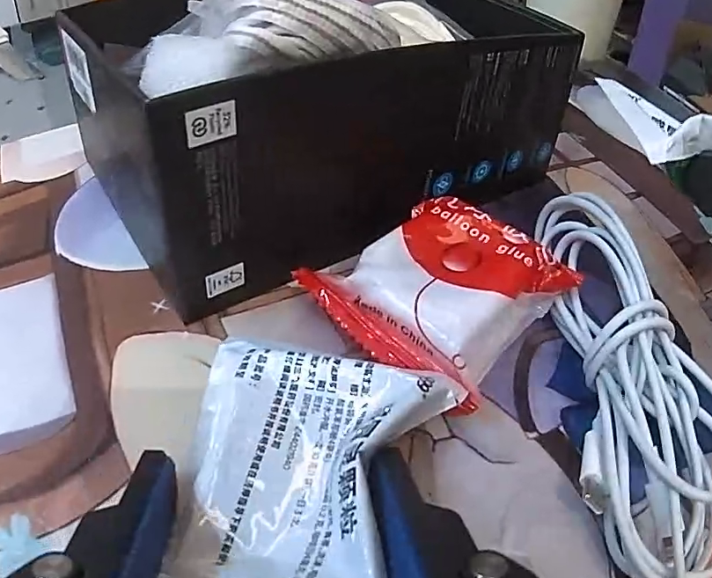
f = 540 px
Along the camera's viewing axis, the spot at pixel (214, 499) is 10.6 centimetres out.
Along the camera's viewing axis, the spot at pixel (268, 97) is 12.4 centimetres out.
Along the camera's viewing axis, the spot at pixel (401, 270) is 15.2 centimetres out.
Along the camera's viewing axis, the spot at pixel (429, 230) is 16.2 centimetres out.
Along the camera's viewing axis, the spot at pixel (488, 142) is 19.4 centimetres out.
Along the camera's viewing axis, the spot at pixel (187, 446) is 13.0 centimetres out.
